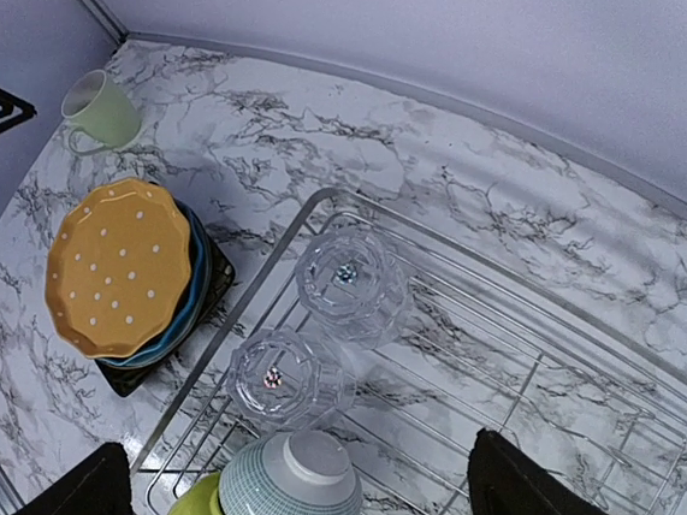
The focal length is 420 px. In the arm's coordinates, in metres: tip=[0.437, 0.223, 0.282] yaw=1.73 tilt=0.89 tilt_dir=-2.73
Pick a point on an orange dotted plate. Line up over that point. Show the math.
Orange dotted plate: pixel (118, 258)
Spot straight below the gripper: (387, 429)
Gap right in the picture ≈ -0.261 m
Gap up in the picture ≈ 0.171 m
Picture right, in the arm's axes = (cos(yaw), sin(yaw)) = (cos(1.73), sin(1.73)) = (-0.159, 0.987)
Picture up, in the arm's axes = (-sin(yaw), cos(yaw)) = (-0.987, -0.159)
Move = gap right * picture right + gap up * picture up = -0.261 * (-0.159, 0.987) + 0.171 * (-0.987, -0.159) = (-0.127, -0.285) m
New position = tip + move = (0.437, 0.223) + (-0.127, -0.285) = (0.310, -0.062) m
Distance to move = sqrt((-0.127)^2 + (-0.285)^2) = 0.312 m
Lined up before the move (within 0.02 m)? 0.312 >= 0.02, so no
